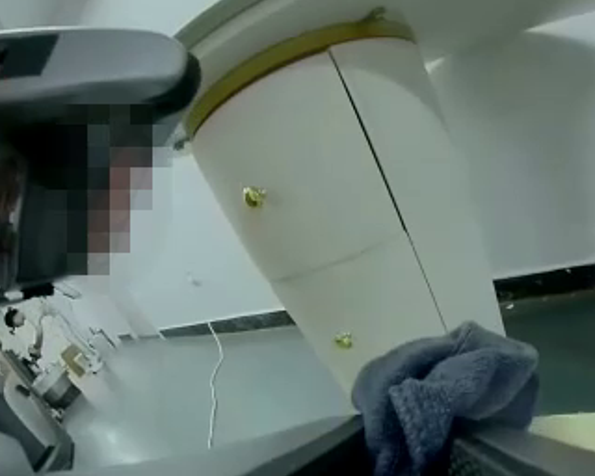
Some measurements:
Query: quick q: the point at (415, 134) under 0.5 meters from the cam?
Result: Yes
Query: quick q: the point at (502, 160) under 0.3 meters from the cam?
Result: No
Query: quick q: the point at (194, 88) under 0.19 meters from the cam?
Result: Yes
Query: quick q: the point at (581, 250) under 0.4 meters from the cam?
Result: No
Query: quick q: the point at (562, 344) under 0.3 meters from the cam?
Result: No
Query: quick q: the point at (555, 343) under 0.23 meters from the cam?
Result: No
